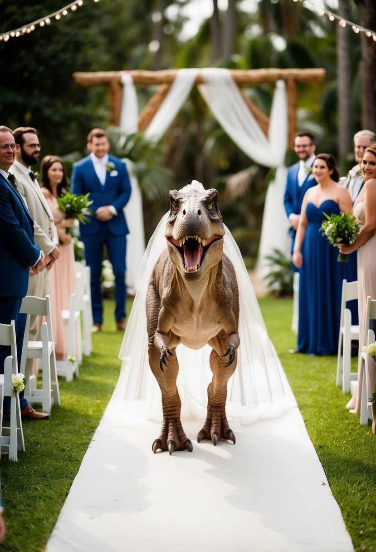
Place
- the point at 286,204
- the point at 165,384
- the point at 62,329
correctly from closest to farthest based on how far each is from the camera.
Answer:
the point at 165,384, the point at 62,329, the point at 286,204

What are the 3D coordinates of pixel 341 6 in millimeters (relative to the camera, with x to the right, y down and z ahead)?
(3046, -5341, 13031)

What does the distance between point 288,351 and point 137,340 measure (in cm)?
356

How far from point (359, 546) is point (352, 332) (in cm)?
313

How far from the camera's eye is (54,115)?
15391 millimetres

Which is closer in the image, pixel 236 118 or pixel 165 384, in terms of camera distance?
pixel 165 384

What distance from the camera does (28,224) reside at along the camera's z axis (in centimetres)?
494

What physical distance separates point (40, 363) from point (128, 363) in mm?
2214

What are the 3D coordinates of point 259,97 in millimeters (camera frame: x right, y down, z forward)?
(2034, -5066, 18672)

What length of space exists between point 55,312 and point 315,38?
18.5m

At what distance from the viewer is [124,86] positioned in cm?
1289

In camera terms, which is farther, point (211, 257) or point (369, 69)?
point (369, 69)

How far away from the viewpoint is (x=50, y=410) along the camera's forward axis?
5492 mm

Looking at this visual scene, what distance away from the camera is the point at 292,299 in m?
13.6

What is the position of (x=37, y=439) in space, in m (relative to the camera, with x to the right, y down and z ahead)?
(-1.12, 1.22, 4.93)

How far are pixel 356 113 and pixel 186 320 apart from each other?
17579 millimetres

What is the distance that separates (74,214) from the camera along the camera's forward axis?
7.25m

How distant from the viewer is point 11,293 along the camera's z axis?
4.67 meters

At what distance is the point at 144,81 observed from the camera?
12930 mm

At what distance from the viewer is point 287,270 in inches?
536

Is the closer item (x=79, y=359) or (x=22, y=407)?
(x=22, y=407)

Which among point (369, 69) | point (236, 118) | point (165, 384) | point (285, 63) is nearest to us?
point (165, 384)

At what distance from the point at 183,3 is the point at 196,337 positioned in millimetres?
27425
